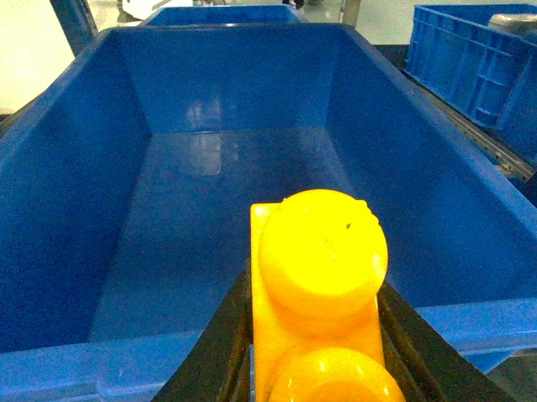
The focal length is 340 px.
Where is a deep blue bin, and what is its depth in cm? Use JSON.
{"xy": [271, 12], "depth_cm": 85.7}
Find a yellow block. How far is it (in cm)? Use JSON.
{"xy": [320, 250], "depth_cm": 6.7}
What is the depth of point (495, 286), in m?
0.214
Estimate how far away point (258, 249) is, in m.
0.078
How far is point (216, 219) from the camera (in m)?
0.443
